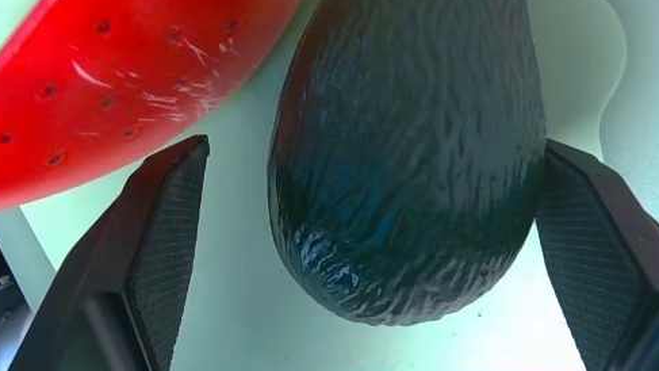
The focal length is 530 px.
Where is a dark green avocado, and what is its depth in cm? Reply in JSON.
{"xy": [416, 107], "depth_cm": 8.9}
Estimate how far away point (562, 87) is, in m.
0.12
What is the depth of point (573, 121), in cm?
12.5
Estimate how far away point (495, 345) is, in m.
0.14
